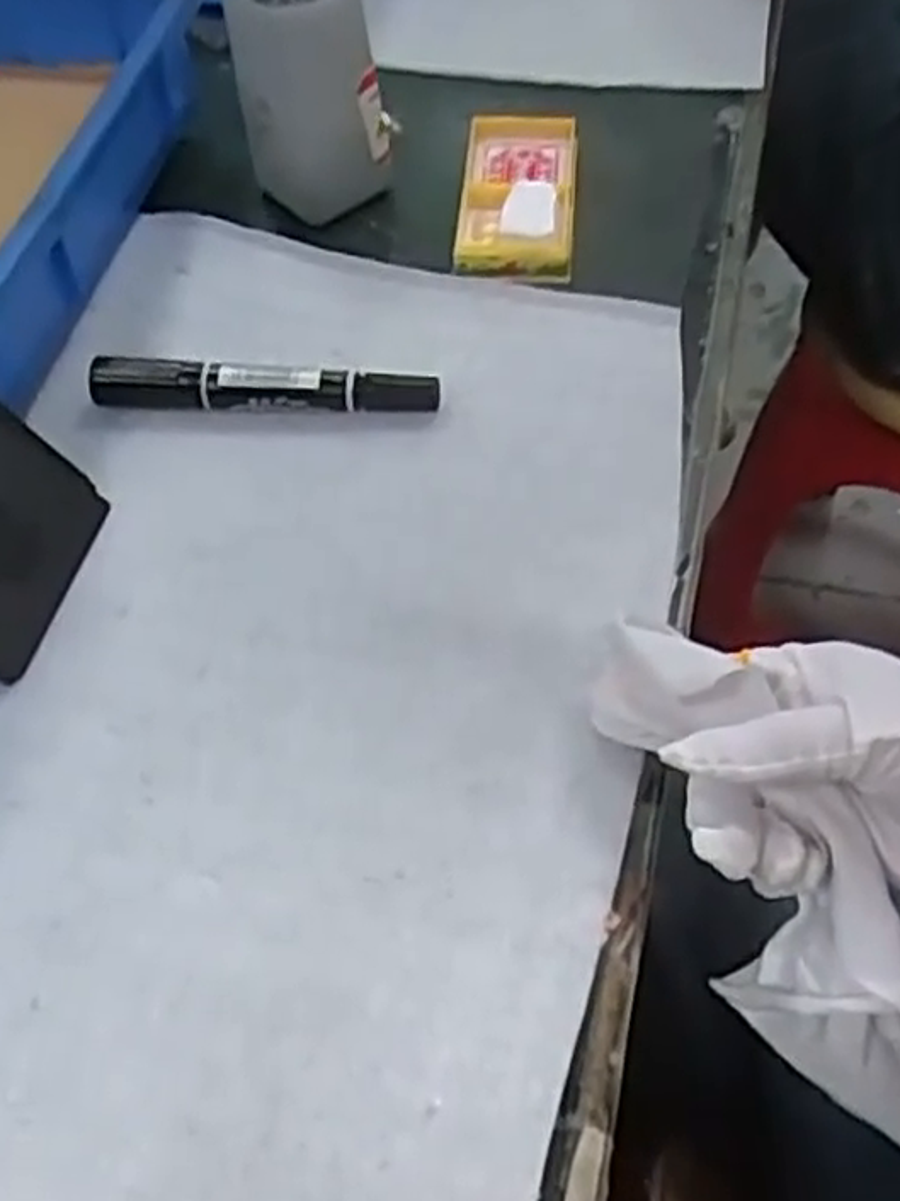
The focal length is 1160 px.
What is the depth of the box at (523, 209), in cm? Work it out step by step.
Edges: (515, 114), (515, 279)
Physical span across the view ≈ 8.1 cm
Span in pixels = 279 - 114 = 165 px
Distance = focal length · physical span / span in pixels = 1160 · 8.1 / 165 = 56.9 cm
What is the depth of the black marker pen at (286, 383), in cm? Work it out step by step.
Edges: (88, 381), (439, 388)
Physical span across the view ≈ 14.6 cm
Span in pixels = √((439 - 88)² + (388 - 381)²) = 351 px
Distance = focal length · physical span / span in pixels = 1160 · 14.6 / 351 = 48.3 cm
